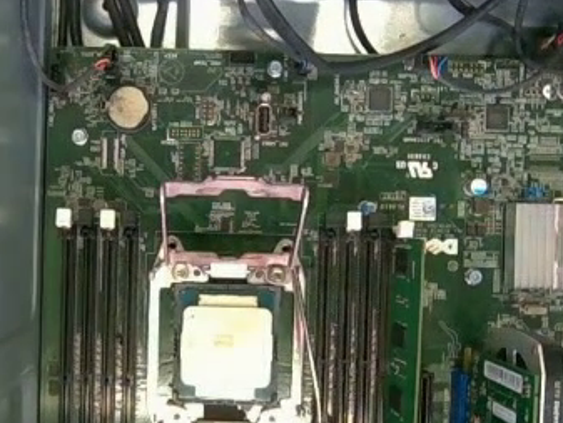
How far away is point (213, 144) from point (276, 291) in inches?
3.06

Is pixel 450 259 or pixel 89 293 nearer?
pixel 89 293

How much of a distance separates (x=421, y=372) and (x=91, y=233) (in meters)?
0.17

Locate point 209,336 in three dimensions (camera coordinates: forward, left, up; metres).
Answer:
(0.314, 0.035, -0.060)

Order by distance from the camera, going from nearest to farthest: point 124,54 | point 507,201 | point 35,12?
point 35,12, point 124,54, point 507,201

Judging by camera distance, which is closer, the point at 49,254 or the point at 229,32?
the point at 49,254

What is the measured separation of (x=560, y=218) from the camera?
0.34 metres

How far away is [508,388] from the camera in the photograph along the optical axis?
285mm

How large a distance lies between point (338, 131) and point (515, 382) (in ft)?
0.45

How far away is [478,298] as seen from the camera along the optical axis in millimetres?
338

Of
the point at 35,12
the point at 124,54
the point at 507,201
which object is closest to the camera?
the point at 35,12

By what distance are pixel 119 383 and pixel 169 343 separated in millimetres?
31

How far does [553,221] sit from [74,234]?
230mm

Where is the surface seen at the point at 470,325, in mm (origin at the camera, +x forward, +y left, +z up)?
(337, -92, -56)

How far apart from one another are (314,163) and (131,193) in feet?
0.30

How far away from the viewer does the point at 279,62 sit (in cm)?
32.7

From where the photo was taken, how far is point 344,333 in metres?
0.33

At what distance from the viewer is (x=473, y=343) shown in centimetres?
33.7

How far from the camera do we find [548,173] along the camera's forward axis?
0.34 meters

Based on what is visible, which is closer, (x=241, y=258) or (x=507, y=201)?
(x=241, y=258)

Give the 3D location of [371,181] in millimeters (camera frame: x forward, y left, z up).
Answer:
(333, -43, 15)

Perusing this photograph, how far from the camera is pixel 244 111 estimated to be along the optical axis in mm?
326

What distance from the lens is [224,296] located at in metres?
0.32
